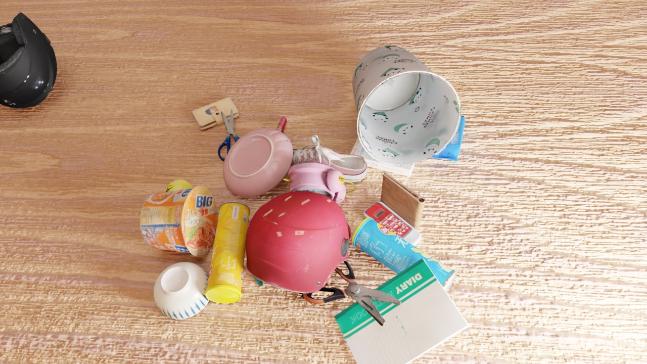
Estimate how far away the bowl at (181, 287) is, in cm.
94.1
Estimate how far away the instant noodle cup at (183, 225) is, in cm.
100.1
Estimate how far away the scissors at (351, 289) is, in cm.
91.4
